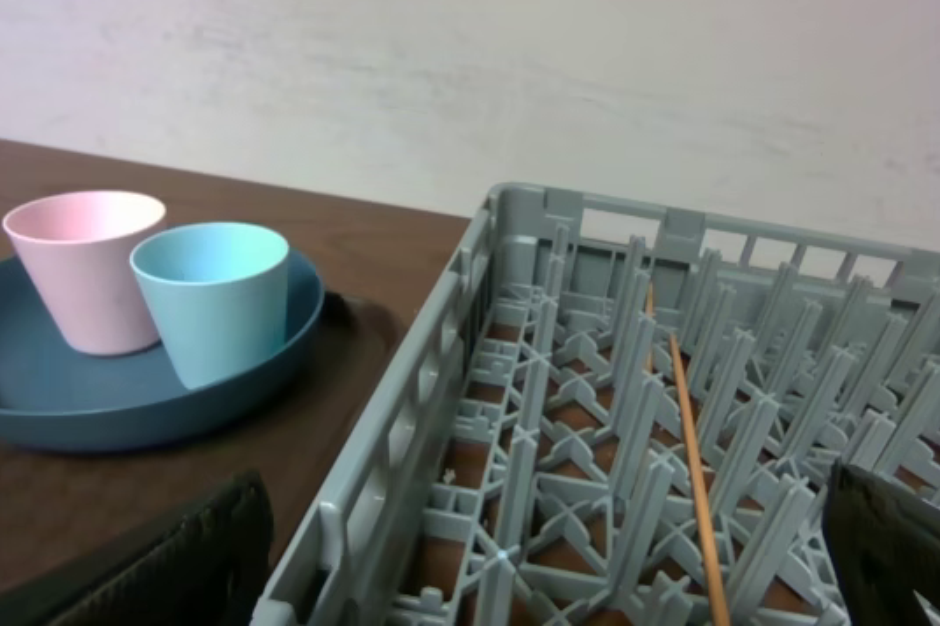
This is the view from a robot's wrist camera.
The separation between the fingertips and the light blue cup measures thirty-one centimetres.
